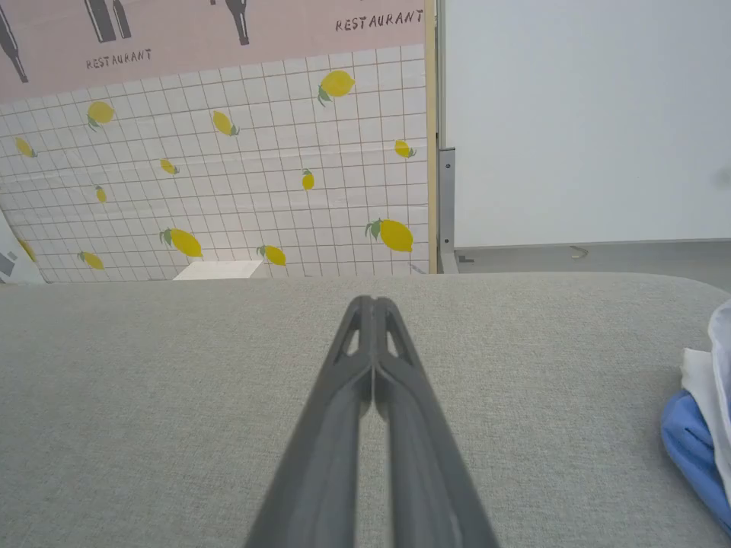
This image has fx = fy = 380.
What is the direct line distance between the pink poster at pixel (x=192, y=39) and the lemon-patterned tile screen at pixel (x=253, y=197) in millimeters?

About 365 mm apart.

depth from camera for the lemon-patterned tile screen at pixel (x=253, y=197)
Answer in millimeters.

958 mm.

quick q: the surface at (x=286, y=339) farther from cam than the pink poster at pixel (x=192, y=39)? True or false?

false

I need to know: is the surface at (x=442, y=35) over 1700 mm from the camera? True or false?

false

